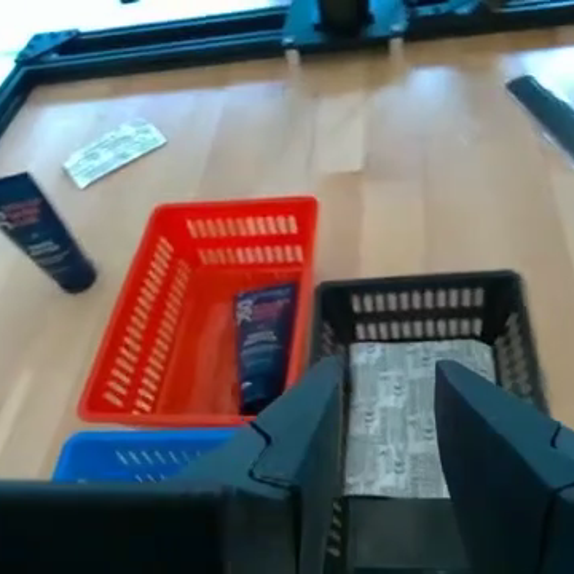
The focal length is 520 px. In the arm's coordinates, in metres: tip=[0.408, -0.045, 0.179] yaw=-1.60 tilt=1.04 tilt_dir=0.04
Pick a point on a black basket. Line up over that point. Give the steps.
Black basket: pixel (458, 305)
Spot straight below the gripper: (407, 570)
Offset right in the picture ~ 0.041 m
Offset up in the picture ~ 0.128 m
Picture right, in the arm's axes = (cos(yaw), sin(yaw)) = (cos(-1.60), sin(-1.60)) = (-0.029, -1.000)
Picture up, in the arm's axes = (-sin(yaw), cos(yaw)) = (1.000, -0.029)
Move = offset right * picture right + offset up * picture up = 0.041 * (-0.029, -1.000) + 0.128 * (1.000, -0.029) = (0.127, -0.045) m
Target = tip + move = (0.408, -0.045) + (0.127, -0.045) = (0.535, -0.090) m
Length of the move = sqrt(0.127**2 + (-0.045)**2) = 0.135 m
Lined up before the move (within 0.02 m)? 0.135 >= 0.02, so no
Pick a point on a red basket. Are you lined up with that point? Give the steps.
Red basket: pixel (225, 247)
Spot straight below the gripper: (407, 570)
Offset right in the picture ~ -0.110 m
Offset up in the picture ~ 0.202 m
Picture right, in the arm's axes = (cos(yaw), sin(yaw)) = (cos(-1.60), sin(-1.60)) = (-0.029, -1.000)
Picture up, in the arm's axes = (-sin(yaw), cos(yaw)) = (1.000, -0.029)
Move = offset right * picture right + offset up * picture up = -0.110 * (-0.029, -1.000) + 0.202 * (1.000, -0.029) = (0.205, 0.104) m
Target = tip + move = (0.408, -0.045) + (0.205, 0.104) = (0.613, 0.059) m
Length of the move = sqrt(0.205**2 + 0.104**2) = 0.230 m
Lined up (within 0.02 m)? 0.230 >= 0.02, so no
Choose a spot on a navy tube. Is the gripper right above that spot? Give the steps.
Navy tube: pixel (11, 204)
Spot straight below the gripper: (407, 570)
Offset right in the picture ~ -0.234 m
Offset up in the picture ~ 0.197 m
Picture right, in the arm's axes = (cos(yaw), sin(yaw)) = (cos(-1.60), sin(-1.60)) = (-0.029, -1.000)
Picture up, in the arm's axes = (-sin(yaw), cos(yaw)) = (1.000, -0.029)
Move = offset right * picture right + offset up * picture up = -0.234 * (-0.029, -1.000) + 0.197 * (1.000, -0.029) = (0.204, 0.228) m
Target = tip + move = (0.408, -0.045) + (0.204, 0.228) = (0.612, 0.183) m
Length of the move = sqrt(0.204**2 + 0.228**2) = 0.306 m
Lined up (within 0.02 m)? 0.306 >= 0.02, so no
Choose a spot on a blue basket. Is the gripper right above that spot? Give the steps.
Blue basket: pixel (104, 455)
Spot straight below the gripper: (407, 570)
Offset right in the picture ~ -0.147 m
Offset up in the picture ~ 0.047 m
Picture right, in the arm's axes = (cos(yaw), sin(yaw)) = (cos(-1.60), sin(-1.60)) = (-0.029, -1.000)
Picture up, in the arm's axes = (-sin(yaw), cos(yaw)) = (1.000, -0.029)
Move = offset right * picture right + offset up * picture up = -0.147 * (-0.029, -1.000) + 0.047 * (1.000, -0.029) = (0.051, 0.146) m
Target = tip + move = (0.408, -0.045) + (0.051, 0.146) = (0.459, 0.101) m
Length of the move = sqrt(0.051**2 + 0.146**2) = 0.155 m
Lined up (within 0.02 m)? 0.155 >= 0.02, so no
